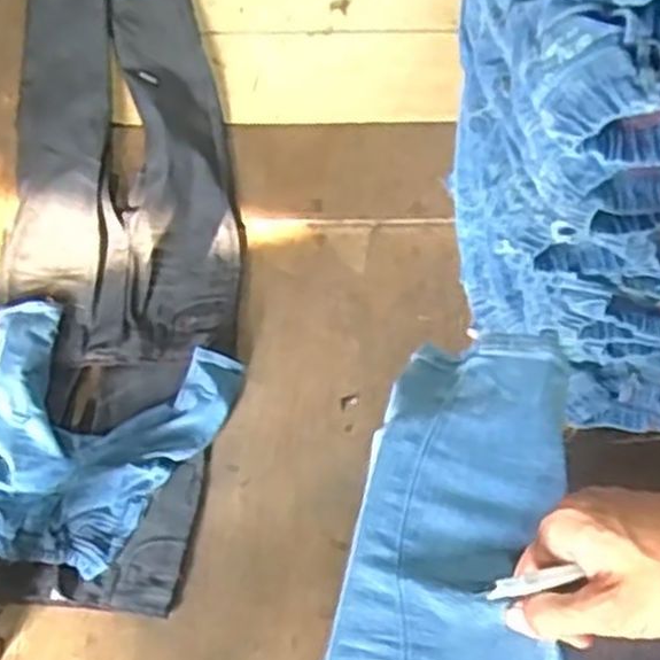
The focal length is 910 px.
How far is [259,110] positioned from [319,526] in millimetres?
796

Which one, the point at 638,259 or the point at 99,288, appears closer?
the point at 638,259

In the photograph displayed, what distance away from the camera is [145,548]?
1387mm

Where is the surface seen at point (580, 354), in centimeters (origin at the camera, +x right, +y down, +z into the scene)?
(24.6, 2.5, 90.4)

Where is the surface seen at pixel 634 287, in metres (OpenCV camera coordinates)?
(0.280, -0.038, 0.854)

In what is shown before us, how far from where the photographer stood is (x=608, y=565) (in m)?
0.421

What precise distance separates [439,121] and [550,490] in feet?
4.362

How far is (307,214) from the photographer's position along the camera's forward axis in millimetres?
1661

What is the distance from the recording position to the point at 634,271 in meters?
0.844

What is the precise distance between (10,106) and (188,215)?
0.407 meters

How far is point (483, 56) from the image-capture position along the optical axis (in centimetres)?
96.4

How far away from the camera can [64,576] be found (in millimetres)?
1351

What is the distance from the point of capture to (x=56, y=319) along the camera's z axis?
1.513m

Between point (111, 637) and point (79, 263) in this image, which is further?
point (79, 263)

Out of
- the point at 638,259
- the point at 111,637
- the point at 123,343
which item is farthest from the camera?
the point at 123,343

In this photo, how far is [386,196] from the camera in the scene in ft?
5.476

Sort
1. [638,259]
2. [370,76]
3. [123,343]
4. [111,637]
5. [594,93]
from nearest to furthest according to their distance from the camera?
[594,93], [638,259], [111,637], [123,343], [370,76]

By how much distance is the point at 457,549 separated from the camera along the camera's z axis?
1.637 ft

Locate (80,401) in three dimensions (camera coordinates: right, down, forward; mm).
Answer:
(-414, 118, 1496)

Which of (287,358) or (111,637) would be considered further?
(287,358)

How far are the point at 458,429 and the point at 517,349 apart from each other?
65 millimetres

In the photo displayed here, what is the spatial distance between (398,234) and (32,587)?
2.813ft

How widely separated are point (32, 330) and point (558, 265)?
929mm
